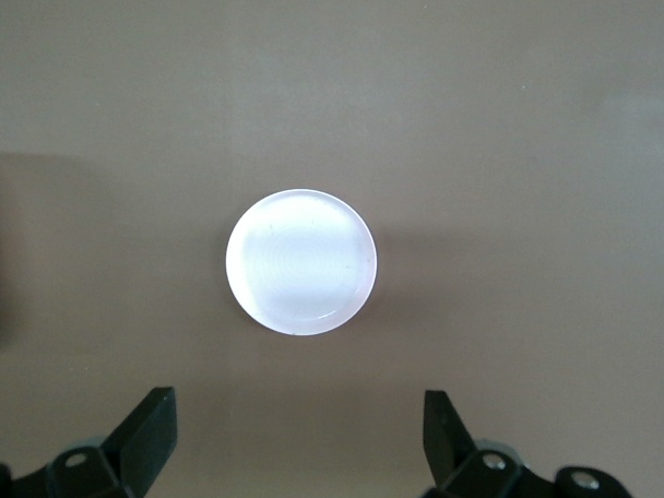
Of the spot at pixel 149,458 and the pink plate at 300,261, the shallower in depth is the spot at pixel 149,458.
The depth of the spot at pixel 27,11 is 0.476 m.
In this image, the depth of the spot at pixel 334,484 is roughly 0.606 m.
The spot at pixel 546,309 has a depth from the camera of 0.561 m.
